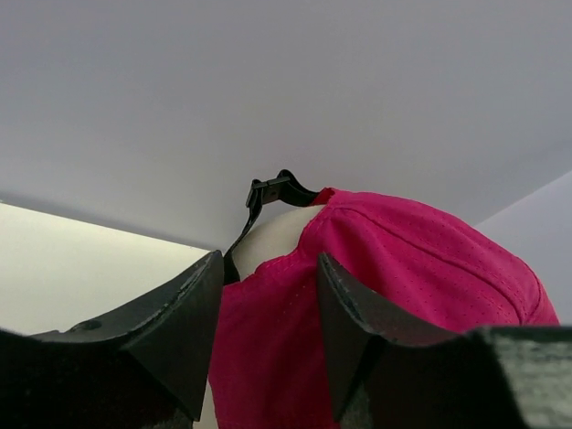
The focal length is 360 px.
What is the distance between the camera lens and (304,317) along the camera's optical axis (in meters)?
0.157

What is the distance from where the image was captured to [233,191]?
2.023 feet

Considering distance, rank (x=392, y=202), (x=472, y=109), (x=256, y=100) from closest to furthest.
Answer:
(x=392, y=202)
(x=256, y=100)
(x=472, y=109)

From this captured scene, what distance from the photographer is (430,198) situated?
80.8 centimetres

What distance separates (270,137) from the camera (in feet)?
1.771

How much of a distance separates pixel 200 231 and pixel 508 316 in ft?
1.953

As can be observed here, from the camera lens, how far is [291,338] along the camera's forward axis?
0.513ft

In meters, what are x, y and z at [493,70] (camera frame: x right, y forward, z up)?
(0.314, 0.541, 0.217)

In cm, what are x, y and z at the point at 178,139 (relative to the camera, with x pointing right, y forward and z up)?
(-14.9, 49.7, 10.4)

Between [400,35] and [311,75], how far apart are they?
0.122m

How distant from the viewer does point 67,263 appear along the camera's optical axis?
1.650 ft

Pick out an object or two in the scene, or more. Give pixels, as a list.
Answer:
- head form (277, 236)

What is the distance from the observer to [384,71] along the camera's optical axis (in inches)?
19.40

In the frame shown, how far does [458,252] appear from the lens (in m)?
0.166

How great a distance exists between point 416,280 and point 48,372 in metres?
0.144

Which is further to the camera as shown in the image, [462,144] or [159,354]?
[462,144]

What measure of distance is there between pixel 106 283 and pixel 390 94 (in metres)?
0.505

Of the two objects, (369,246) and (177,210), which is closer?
(369,246)
